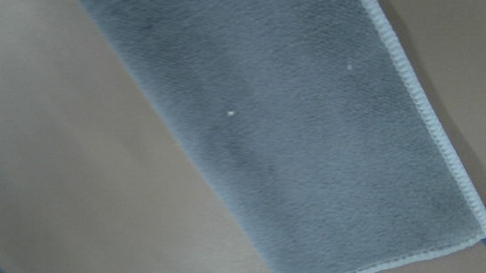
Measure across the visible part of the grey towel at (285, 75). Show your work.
Actual size ≈ 13.3 cm
Edges: (183, 148), (380, 9)
Apparent size = √((380 - 183)² + (148 - 9)²) = 241 px
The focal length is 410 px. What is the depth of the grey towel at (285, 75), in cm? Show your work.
Depth = focal length × actual size / apparent size = 410 × 13.3 / 241 = 22.6 cm
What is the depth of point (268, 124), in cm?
22.3
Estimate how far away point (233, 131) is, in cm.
23.2
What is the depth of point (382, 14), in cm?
18.5
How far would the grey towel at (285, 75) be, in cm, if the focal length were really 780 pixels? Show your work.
Depth = focal length × actual size / apparent size = 780 × 13.3 / 241 = 43.0 cm
